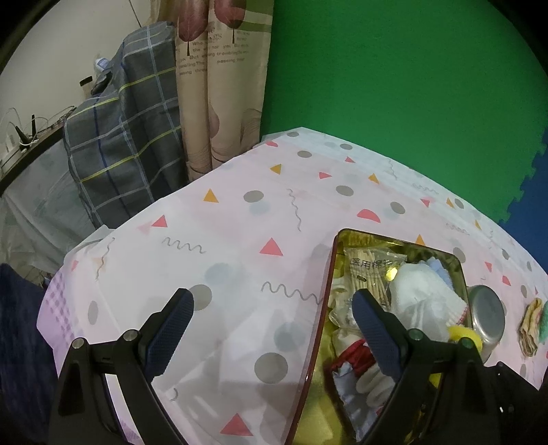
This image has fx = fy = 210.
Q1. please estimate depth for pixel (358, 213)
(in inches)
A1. 12 in.

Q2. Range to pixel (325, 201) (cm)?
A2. 33 cm.

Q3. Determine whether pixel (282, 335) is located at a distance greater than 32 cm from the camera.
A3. No.

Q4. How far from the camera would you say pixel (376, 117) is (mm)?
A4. 422 mm.

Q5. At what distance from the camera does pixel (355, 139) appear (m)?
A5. 0.49 m.

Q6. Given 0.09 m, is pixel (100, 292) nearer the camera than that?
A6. No.

